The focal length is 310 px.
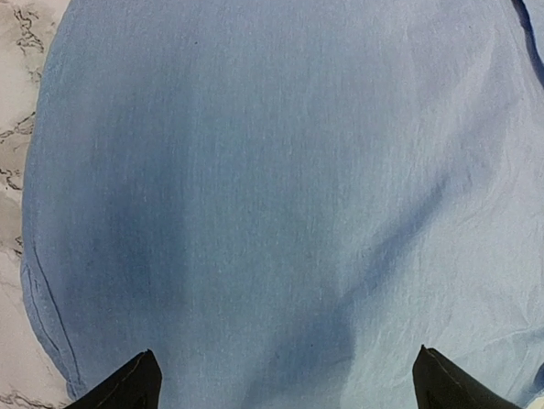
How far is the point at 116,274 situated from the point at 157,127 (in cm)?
7.1

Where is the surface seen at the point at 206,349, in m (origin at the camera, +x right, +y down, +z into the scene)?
(-0.033, 0.072, 0.139)

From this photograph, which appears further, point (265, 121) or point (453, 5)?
point (453, 5)

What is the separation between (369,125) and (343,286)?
8.4cm

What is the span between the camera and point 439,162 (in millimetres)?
161

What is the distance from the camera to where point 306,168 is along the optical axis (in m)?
0.14

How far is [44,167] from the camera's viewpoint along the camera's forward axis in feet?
0.40

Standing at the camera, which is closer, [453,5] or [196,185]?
[196,185]

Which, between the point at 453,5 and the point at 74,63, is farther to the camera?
the point at 453,5

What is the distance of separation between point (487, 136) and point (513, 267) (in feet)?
0.33

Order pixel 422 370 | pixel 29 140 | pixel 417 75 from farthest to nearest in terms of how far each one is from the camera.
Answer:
pixel 417 75 → pixel 29 140 → pixel 422 370

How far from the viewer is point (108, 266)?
0.13 m

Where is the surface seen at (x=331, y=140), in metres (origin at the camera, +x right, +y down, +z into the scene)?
(0.029, -0.031, 0.147)

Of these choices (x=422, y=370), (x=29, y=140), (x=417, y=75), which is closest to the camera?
(x=422, y=370)

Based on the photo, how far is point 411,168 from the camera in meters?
0.16

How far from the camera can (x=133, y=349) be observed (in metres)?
0.13

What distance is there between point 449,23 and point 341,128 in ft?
0.40

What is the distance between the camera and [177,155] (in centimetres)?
13.4

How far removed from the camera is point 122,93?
0.13 meters

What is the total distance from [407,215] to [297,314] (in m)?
0.08

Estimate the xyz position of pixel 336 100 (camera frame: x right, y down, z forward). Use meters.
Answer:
(0.032, -0.052, 0.147)

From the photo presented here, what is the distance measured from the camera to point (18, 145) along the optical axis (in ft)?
0.39

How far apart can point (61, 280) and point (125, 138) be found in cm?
7.6
